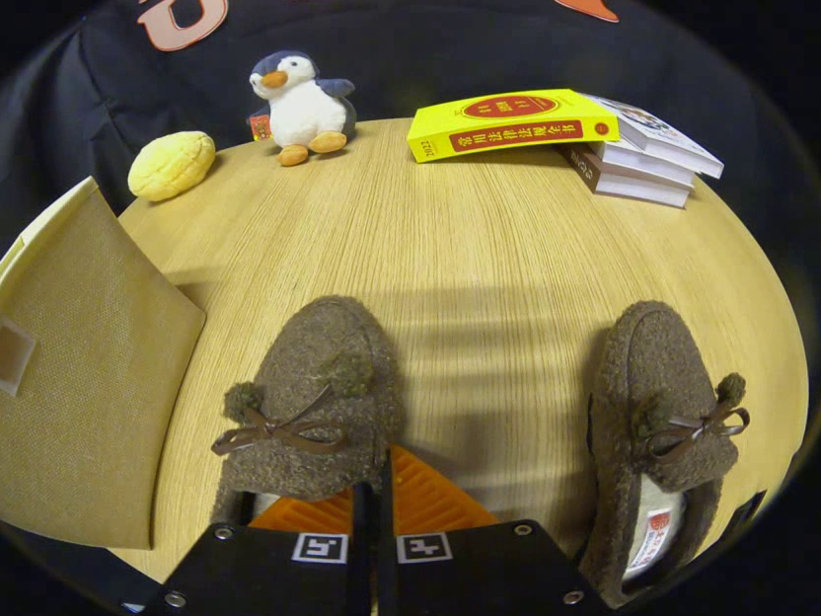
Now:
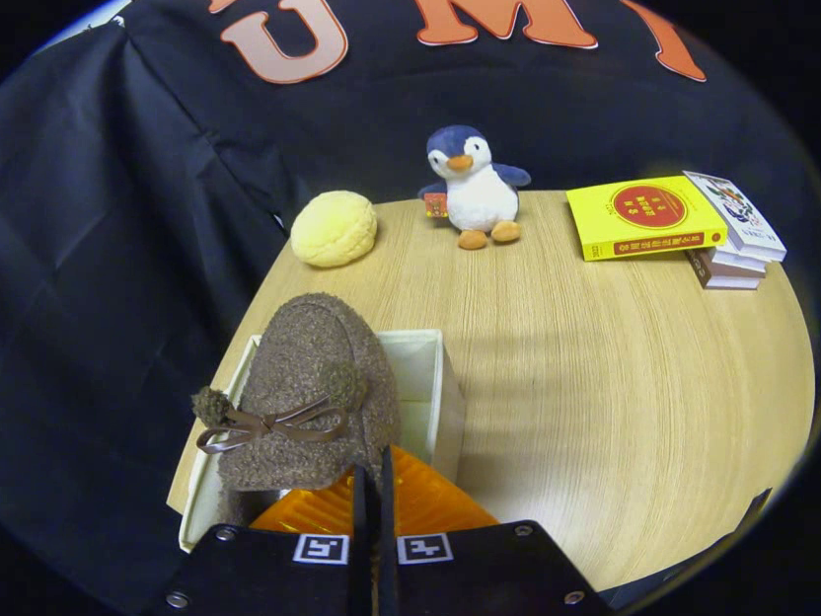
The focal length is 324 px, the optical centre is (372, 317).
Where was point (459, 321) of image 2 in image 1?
[241, 231]
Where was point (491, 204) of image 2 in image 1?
[311, 116]
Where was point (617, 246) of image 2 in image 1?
[455, 139]
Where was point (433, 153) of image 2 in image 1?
[252, 76]
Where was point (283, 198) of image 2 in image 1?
hidden
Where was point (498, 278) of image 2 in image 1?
[303, 187]
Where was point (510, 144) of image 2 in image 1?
[372, 77]
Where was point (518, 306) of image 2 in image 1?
[311, 209]
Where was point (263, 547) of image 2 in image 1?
on the gripper
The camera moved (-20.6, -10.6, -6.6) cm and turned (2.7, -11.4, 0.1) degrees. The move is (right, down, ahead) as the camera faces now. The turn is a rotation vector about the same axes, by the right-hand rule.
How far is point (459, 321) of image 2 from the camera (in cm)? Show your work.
Same point in image 1: (241, 231)
Lens distortion: too large to triangulate
Depth ≈ 44.6 cm
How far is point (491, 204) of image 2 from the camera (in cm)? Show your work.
Same point in image 1: (311, 116)
Lens distortion: too large to triangulate
Depth ≈ 46.8 cm
